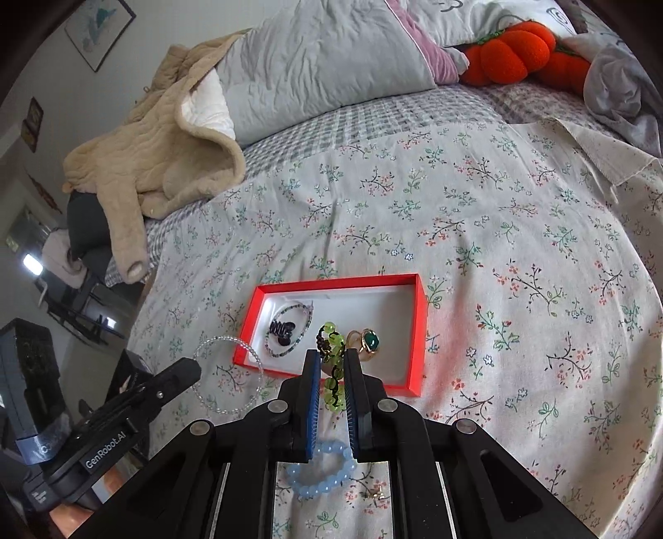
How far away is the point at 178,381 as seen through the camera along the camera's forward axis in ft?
0.48

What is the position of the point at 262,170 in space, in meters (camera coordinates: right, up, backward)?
(-0.149, 0.257, -0.485)

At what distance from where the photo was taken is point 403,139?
1.167 feet

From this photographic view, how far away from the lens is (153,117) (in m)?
0.63

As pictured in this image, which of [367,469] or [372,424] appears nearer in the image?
[372,424]

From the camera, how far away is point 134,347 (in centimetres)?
45.6

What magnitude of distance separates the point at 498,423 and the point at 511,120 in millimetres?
549

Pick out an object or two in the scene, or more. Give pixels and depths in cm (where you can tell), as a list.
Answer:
- red box [418, 328]: 18.8 cm
- green stone [367, 340]: 19.7 cm
- green bead bracelet [334, 365]
- clear bead bracelet [228, 375]
- pale blue bead bracelet [321, 471]
- beige fleece jacket [157, 166]: 72.1 cm

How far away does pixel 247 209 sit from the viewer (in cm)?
47.7

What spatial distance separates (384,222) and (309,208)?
14.1 centimetres

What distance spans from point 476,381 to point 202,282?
0.46 metres

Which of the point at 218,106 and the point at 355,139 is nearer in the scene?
the point at 355,139

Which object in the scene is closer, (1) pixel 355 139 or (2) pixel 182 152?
(1) pixel 355 139

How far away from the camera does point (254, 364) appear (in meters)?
0.25

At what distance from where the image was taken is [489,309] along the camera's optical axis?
209 millimetres

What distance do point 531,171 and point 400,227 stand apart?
0.23 metres

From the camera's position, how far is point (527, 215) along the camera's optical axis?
234 millimetres

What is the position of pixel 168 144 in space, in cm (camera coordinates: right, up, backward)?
(-61.3, 55.2, -69.4)
